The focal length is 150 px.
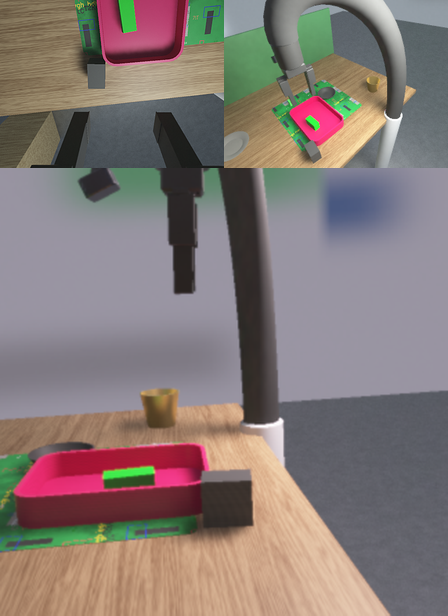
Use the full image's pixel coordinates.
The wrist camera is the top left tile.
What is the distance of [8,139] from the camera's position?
116.7cm

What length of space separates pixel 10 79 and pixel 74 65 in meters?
0.187

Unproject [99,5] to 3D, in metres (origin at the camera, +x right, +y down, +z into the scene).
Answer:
(-0.027, -0.168, 0.327)

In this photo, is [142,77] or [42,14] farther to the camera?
[142,77]

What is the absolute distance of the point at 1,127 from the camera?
1315mm

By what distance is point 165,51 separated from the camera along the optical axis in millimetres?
411

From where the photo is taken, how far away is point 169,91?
0.464 m

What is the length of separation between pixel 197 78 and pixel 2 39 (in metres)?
0.544

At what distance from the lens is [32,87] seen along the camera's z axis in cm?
44.6

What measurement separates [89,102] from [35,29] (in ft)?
0.807

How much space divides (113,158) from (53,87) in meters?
1.592

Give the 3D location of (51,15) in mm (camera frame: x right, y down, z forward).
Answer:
(-148, -167, 373)

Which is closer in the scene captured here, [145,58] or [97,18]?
[97,18]

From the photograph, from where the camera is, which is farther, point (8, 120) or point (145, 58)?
point (8, 120)

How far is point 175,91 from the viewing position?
46.4cm

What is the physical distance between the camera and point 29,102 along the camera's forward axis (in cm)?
46.4

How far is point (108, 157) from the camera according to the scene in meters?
1.773
